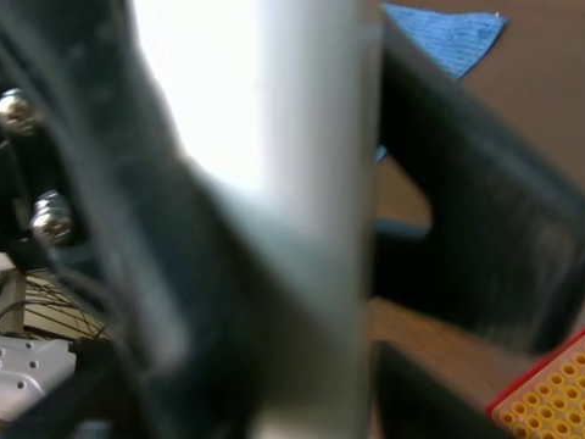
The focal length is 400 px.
Distance the end effector must still advance to draw level with the tip box near column 573, row 390?
A. 703 mm
B. 85 mm
C. 172 mm
D. 347 mm
B. 85 mm
Please report the left/right offset of the tip box near column 573, row 390 from the gripper.
A. left by 186 mm
B. right by 186 mm
B. right by 186 mm
in gripper frame, up/down to the tip box near column 573, row 390?
A. down by 119 mm
B. up by 119 mm
A. down by 119 mm
